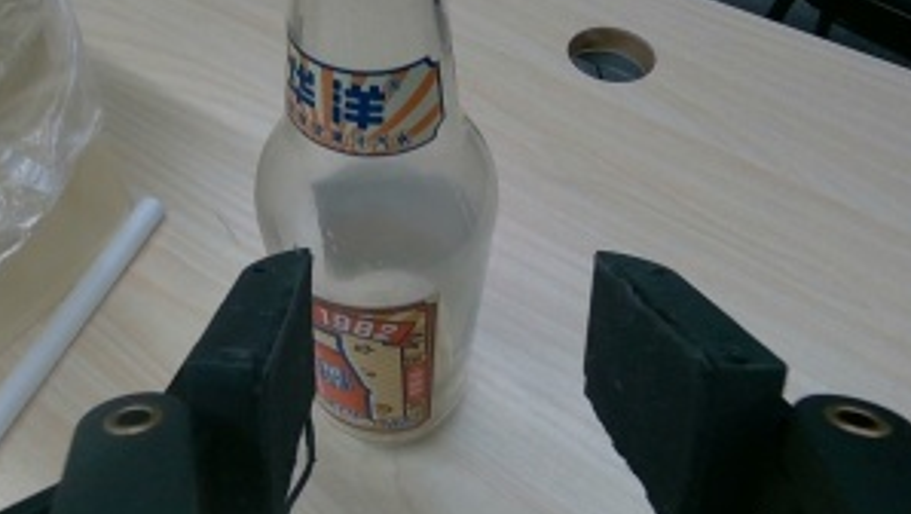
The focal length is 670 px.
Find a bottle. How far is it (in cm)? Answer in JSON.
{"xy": [380, 182], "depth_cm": 13.9}
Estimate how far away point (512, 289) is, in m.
0.29
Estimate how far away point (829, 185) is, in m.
0.32
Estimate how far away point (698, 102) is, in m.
0.36
